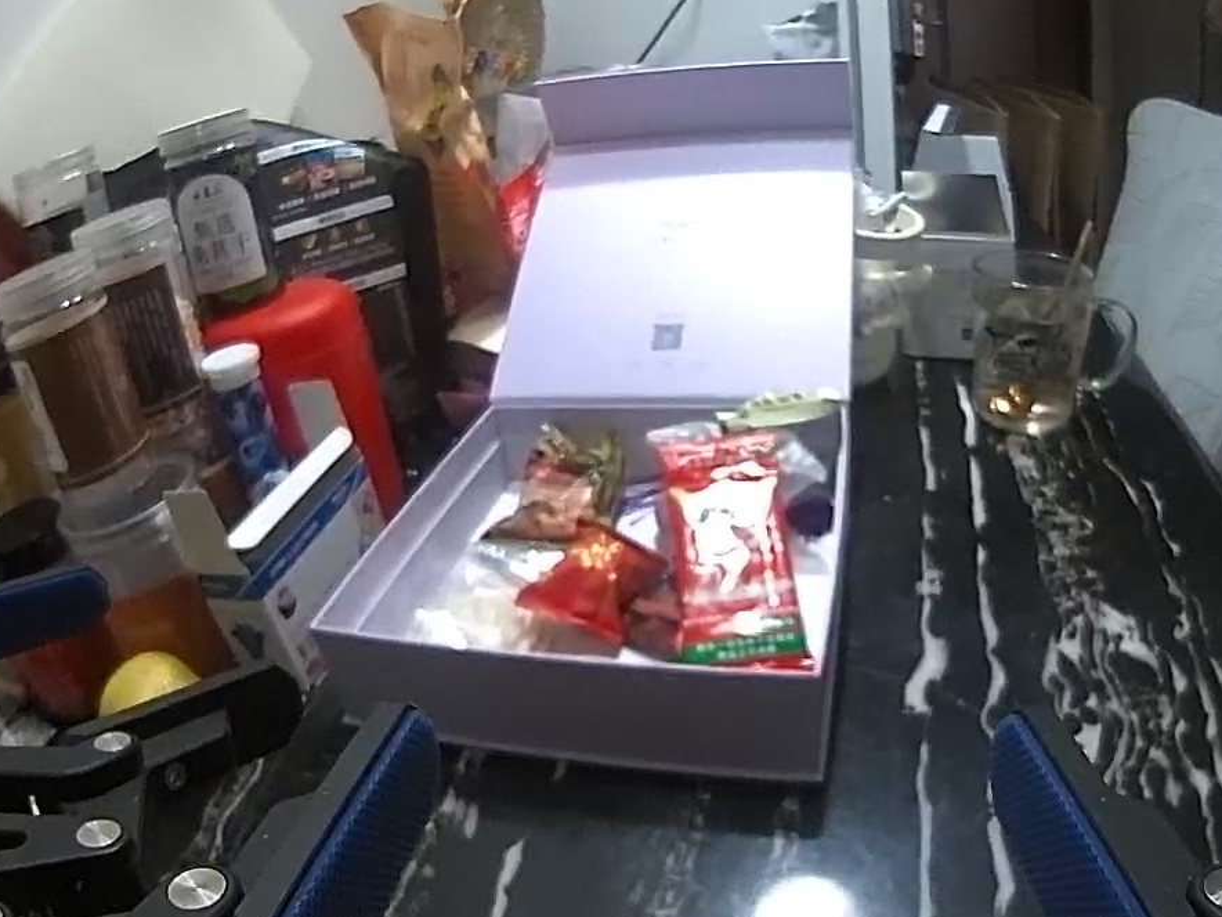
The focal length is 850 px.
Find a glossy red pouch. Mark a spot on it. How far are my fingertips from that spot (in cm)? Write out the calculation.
Where the fingertips would meet: pixel (722, 711), depth ≈ 12.9 cm
Glossy red pouch: pixel (720, 484), depth ≈ 41.8 cm
Ahead = object depth − fingertip depth = 41.8 − 12.9 = 28.9 cm
Right of the fingertips ≈ 0.2 cm
Down from the fingertips ≈ -3.2 cm
Straight-line distance = √(ahead² + right² + down²) = √(28.9² + 0.2² + (-3.2)²) = 29.1 cm
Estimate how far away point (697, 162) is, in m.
0.566
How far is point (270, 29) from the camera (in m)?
0.614
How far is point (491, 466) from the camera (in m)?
0.512
